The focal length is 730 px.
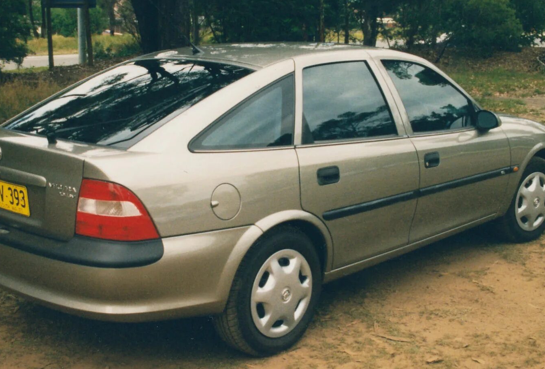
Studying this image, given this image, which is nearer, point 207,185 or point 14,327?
point 207,185

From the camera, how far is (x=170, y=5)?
27.2 ft

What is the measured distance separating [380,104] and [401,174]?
17.8 inches

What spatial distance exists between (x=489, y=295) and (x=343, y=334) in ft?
3.77

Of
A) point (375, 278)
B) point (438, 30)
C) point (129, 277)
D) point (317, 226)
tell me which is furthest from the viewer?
point (438, 30)

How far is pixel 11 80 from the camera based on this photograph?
1510 centimetres

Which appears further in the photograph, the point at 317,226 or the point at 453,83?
the point at 453,83

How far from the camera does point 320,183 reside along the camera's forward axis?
3.90m

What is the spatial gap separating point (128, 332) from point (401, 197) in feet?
5.88

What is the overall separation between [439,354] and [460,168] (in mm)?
1491

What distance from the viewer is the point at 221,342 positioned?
13.1 feet

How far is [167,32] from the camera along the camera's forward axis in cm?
832

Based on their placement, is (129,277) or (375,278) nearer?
(129,277)

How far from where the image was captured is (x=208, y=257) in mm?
3375

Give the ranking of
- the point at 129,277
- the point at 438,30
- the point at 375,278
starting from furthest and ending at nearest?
the point at 438,30 → the point at 375,278 → the point at 129,277

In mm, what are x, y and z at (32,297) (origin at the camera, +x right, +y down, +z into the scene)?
(-1128, 532, 3408)

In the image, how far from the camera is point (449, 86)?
514cm

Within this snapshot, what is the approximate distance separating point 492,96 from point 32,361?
1347 cm

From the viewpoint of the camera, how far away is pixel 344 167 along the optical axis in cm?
404

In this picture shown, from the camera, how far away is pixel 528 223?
225 inches

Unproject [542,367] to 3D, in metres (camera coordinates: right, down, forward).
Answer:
(1.36, 0.92, 3.68)

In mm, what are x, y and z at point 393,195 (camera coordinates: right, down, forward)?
(718, 66, 4357)

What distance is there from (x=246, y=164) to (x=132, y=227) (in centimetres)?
68
